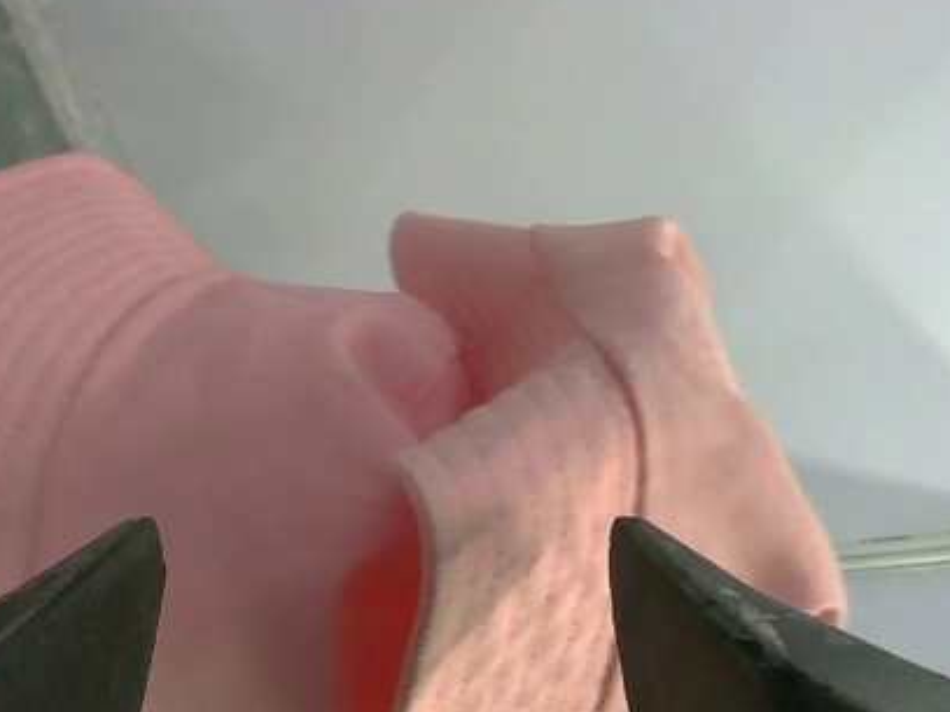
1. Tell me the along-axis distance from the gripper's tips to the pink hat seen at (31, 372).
The approach depth from the fingertips to the pink hat seen at (31, 372) is about 71 millimeters.
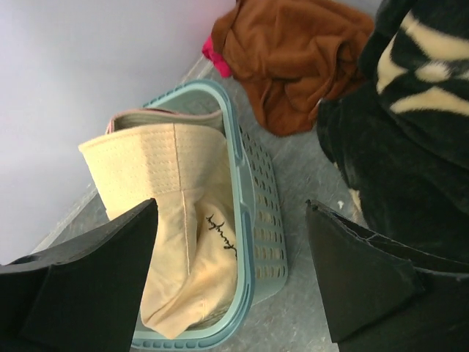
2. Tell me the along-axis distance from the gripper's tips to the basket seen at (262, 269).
The approach depth from the fingertips to the basket seen at (262, 269) is about 36 millimeters.
